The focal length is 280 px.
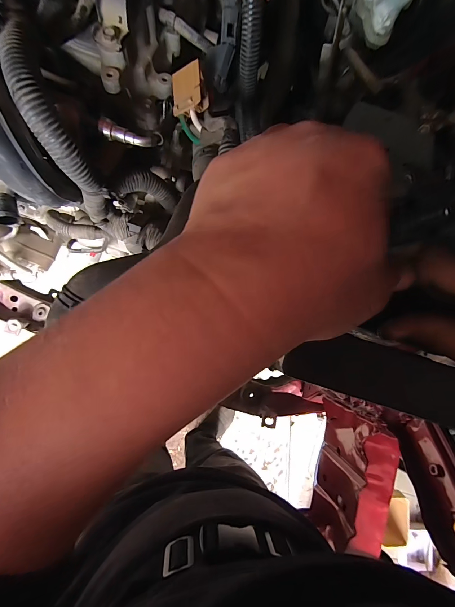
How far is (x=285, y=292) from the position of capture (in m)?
0.102

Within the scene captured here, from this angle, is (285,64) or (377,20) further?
(285,64)

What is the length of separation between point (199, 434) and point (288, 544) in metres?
0.899

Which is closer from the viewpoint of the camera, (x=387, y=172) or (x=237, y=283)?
(x=237, y=283)

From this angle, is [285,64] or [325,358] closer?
[325,358]

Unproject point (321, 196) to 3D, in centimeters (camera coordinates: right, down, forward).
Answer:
(3.7, -4.2, 11.1)

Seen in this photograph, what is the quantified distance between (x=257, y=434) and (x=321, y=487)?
0.867 m

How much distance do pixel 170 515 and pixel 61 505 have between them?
11.04 inches

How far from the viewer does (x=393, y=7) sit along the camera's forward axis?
0.265 meters

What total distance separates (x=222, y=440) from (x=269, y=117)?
1.294m

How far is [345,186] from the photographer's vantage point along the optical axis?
0.379 feet

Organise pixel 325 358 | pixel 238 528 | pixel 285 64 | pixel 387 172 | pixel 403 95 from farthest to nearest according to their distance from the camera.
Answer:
pixel 403 95 → pixel 285 64 → pixel 238 528 → pixel 325 358 → pixel 387 172

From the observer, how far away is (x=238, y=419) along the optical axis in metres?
1.326

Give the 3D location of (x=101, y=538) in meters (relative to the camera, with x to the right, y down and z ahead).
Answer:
(-0.162, 0.303, 0.363)

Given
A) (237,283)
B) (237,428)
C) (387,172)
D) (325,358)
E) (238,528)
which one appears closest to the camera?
(237,283)

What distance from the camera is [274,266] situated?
10.1cm

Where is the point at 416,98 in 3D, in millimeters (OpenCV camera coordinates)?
(289, -314, 432)

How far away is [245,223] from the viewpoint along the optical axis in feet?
0.364

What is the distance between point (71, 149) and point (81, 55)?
0.125 m

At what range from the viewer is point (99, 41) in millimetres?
235

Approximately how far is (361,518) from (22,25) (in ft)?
2.239

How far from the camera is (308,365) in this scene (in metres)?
0.196

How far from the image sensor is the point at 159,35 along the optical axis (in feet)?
0.911
